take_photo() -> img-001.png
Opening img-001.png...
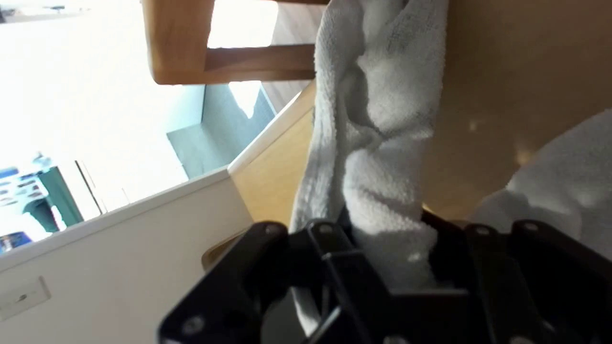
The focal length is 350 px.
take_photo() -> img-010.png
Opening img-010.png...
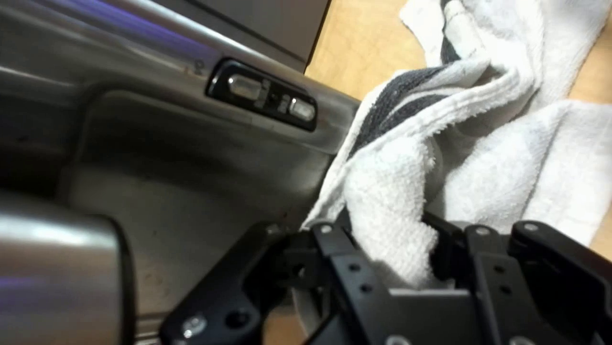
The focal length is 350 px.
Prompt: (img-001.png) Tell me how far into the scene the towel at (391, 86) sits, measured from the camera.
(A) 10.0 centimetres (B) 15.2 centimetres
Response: B

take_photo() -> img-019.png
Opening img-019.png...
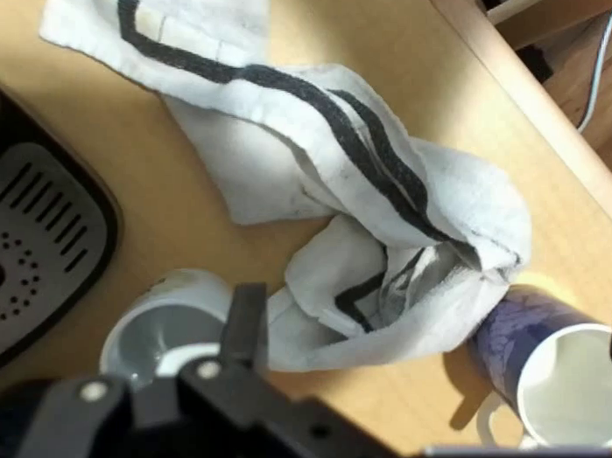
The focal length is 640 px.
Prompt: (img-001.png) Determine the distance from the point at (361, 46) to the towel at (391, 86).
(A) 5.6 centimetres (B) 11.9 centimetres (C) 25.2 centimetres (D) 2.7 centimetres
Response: D

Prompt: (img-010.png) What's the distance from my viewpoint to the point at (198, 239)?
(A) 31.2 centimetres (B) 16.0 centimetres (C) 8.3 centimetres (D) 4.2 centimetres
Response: B

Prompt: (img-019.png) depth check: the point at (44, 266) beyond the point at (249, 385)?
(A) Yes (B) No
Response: A

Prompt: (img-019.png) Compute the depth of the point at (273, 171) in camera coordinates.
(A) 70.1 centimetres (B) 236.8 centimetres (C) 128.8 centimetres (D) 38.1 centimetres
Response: D

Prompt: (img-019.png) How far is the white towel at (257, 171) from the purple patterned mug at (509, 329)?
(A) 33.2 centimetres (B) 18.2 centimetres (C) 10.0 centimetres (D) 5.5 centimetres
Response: B

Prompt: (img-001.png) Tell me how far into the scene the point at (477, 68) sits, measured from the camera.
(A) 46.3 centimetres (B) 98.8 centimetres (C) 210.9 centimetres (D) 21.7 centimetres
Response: D

